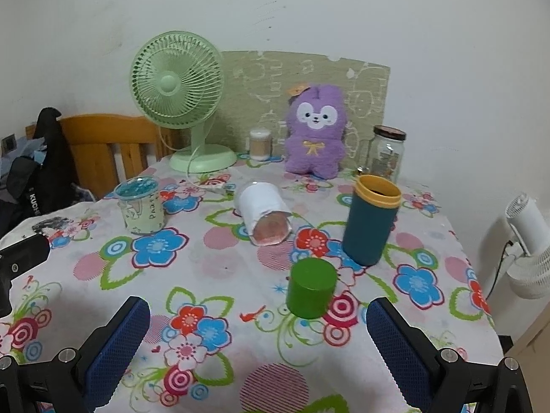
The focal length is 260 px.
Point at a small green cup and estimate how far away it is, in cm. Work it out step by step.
Position in the image: (312, 280)
Edges: (303, 318), (318, 258)
Apparent span = √((318 − 303)² + (318 − 258)²) = 62 px
Actual span ≈ 6.5 cm
Depth = focal length × actual span ÷ apparent span = 260 × 6.5 ÷ 62 = 27.3 cm
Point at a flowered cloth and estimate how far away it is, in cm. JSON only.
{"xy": [235, 389], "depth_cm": 19.4}
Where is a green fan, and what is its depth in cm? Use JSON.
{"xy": [176, 71], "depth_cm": 42.8}
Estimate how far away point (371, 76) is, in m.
0.510
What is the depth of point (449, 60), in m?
0.413
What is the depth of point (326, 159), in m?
0.548
